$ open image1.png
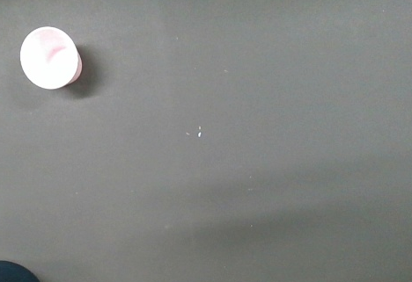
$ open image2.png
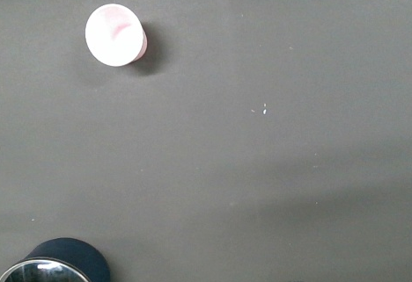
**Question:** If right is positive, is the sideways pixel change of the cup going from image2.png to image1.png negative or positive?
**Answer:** negative

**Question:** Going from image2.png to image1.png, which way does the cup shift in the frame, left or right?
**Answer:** left

